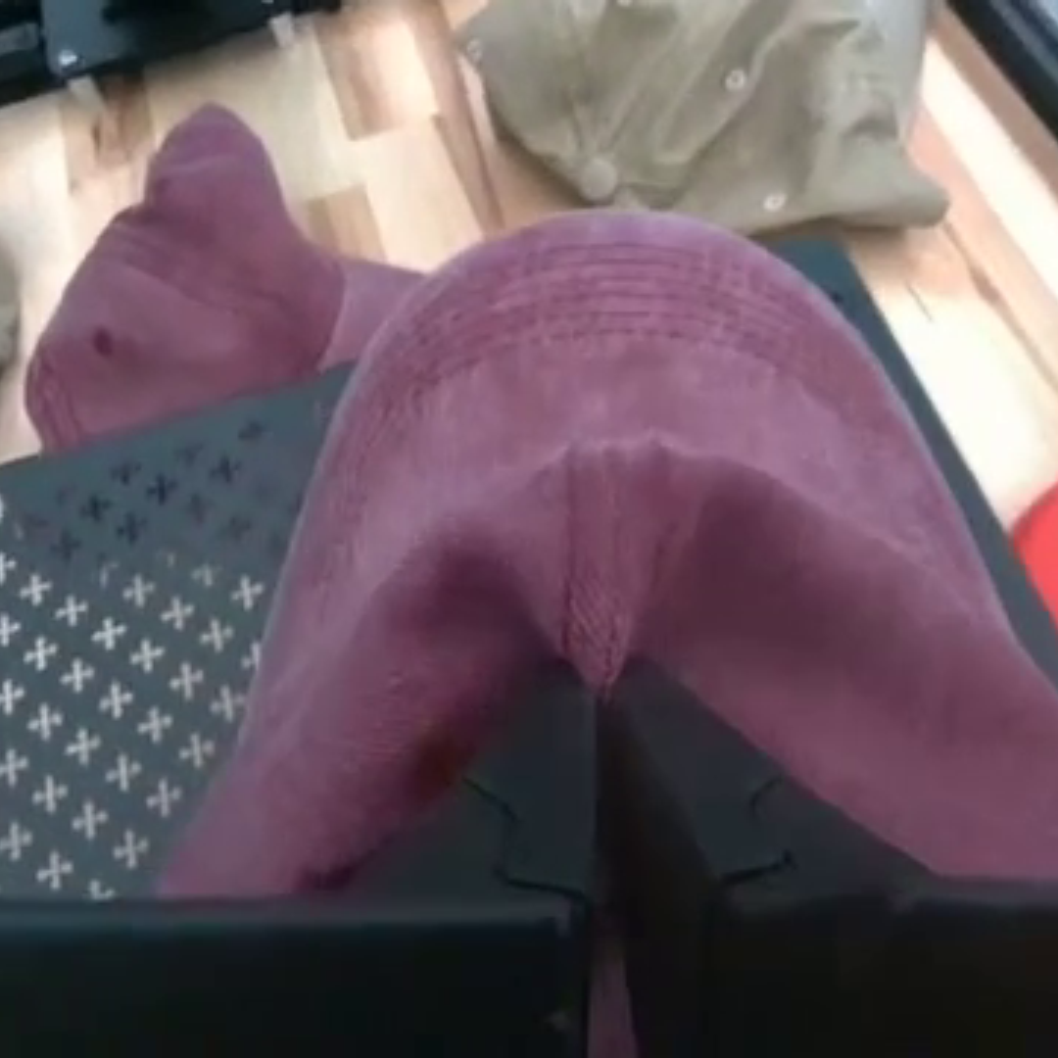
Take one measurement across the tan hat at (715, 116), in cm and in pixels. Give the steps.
Actual size ~ 16.8 cm
Endpoints: (498, 116), (906, 116)
Apparent size = 906 - 498 = 408 px
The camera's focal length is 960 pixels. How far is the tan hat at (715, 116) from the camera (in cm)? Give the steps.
Distance from the camera = focal length * actual size / apparent size = 960 * 16.8 / 408 = 39.5 cm
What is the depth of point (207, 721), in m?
0.202
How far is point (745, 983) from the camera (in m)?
0.059
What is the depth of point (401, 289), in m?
0.376
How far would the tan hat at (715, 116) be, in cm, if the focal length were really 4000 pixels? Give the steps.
Distance from the camera = focal length * actual size / apparent size = 4000 * 16.8 / 408 = 164.7 cm
